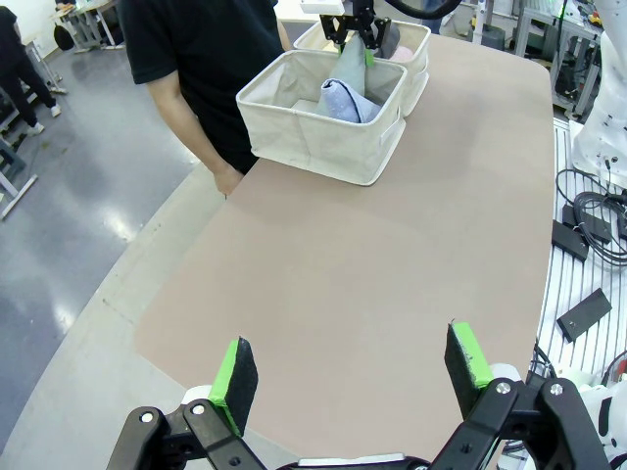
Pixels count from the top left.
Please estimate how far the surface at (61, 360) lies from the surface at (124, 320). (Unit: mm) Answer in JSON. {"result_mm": 456}
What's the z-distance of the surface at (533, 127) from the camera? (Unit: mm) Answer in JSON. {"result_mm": 700}
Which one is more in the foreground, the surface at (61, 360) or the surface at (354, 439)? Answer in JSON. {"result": "surface at (354, 439)"}
